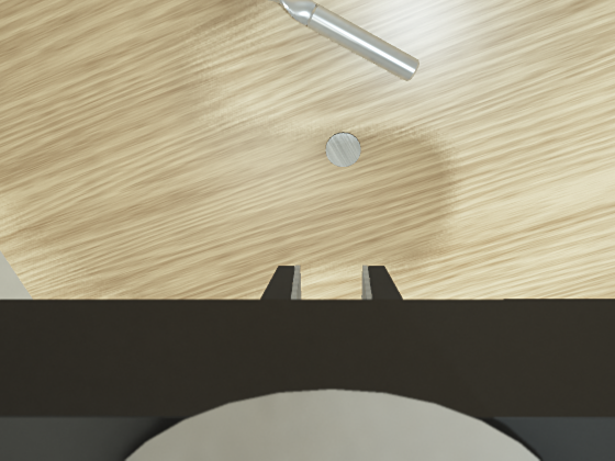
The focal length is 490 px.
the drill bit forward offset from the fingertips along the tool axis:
120 millimetres
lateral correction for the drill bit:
left
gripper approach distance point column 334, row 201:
127 millimetres
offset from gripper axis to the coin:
7 millimetres right and 5 millimetres up
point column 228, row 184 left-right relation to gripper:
left
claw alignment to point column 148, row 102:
97 millimetres left and 29 millimetres up
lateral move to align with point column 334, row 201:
2 millimetres right
